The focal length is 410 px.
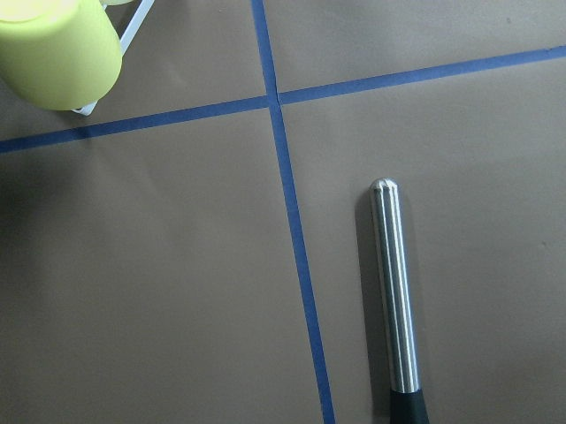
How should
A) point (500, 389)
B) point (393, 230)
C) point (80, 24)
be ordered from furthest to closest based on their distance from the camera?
point (500, 389) > point (393, 230) > point (80, 24)

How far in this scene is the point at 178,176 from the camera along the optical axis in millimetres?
341

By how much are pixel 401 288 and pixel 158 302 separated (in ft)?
0.66

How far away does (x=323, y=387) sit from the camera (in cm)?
35.1

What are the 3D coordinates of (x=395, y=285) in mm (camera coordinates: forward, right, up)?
(332, 91, -58)

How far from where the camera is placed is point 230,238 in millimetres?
344

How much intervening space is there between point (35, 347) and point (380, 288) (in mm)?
293

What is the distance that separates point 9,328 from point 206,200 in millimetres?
197

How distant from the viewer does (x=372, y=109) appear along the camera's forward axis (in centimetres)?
34.2

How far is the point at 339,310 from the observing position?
0.35 metres

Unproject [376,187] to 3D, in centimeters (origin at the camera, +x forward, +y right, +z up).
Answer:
(33.1, 7.5, 2.1)

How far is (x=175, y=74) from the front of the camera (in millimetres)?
338

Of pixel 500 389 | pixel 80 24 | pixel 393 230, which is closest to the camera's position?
pixel 80 24

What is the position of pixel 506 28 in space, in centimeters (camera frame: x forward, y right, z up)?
(34.1, 18.6, 15.5)

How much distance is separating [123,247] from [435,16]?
0.32 meters

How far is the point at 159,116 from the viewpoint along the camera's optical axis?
1.113 ft

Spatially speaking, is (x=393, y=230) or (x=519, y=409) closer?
(x=393, y=230)

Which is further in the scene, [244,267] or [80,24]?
[244,267]

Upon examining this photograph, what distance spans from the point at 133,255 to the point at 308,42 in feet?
0.75

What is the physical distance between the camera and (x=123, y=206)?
13.43 inches

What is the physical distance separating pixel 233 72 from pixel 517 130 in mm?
243

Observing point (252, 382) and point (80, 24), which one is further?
point (252, 382)

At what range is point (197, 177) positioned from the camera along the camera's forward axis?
341 millimetres
